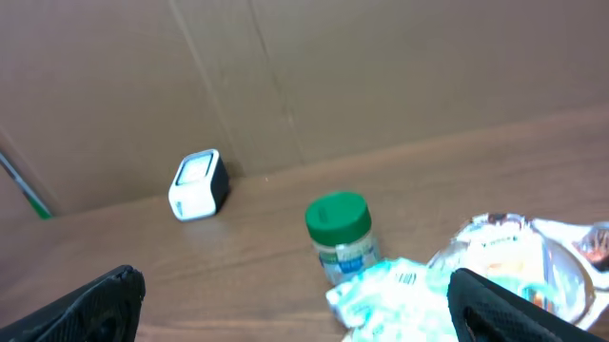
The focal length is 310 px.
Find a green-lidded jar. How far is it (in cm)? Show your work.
Pixel: (337, 217)
Edge pixels: (314, 246), (370, 224)
Apparent span = sqrt((370 - 314)**2 + (246 - 224)**2) = 60 px
Actual span ~ 5.9 cm
Depth = focal length * actual span / apparent span = 310 * 5.9 / 60 = 30.5 cm
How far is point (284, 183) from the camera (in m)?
0.597
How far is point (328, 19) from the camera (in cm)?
51.3
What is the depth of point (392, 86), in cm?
54.2
